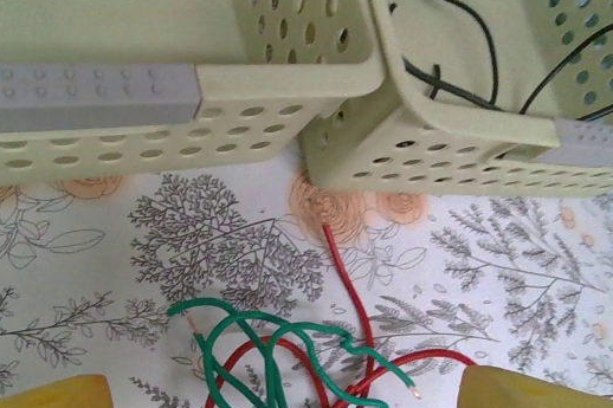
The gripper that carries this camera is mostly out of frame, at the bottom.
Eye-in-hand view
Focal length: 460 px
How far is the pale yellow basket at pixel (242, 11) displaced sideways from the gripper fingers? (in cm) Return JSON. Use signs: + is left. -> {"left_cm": 1.9}
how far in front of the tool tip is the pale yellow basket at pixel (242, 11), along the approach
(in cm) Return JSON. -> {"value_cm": 17.7}
